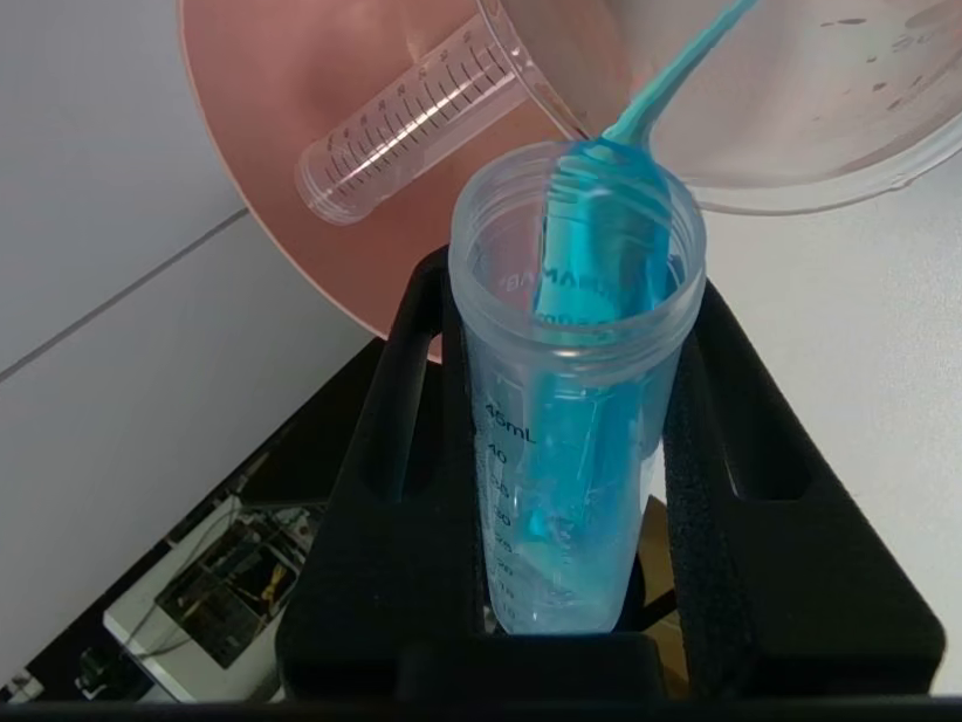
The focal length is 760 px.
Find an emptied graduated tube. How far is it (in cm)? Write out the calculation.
Position in the image: (460, 88)
Endpoints: (380, 93), (434, 163)
Size in pixels = sqrt((434 - 380)^2 + (163 - 93)^2) = 88 px
Actual size: about 2.7 cm
Depth = focal length * actual size / size in pixels = 760 * 2.7 / 88 = 23.3 cm
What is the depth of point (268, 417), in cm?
67.3
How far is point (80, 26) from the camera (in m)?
0.274
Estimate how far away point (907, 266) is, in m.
0.223
